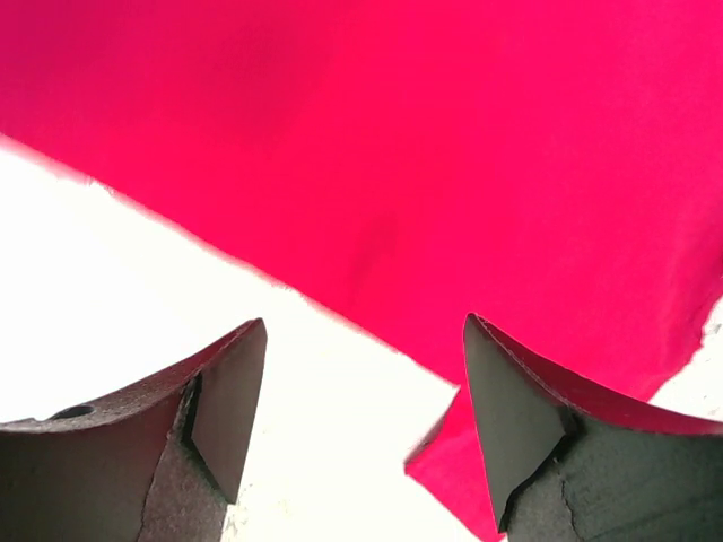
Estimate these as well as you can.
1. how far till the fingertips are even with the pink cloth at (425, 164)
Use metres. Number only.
0.159
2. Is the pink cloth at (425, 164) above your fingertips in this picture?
yes
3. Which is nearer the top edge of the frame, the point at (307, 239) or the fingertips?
the point at (307, 239)
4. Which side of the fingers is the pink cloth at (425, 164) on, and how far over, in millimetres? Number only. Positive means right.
40
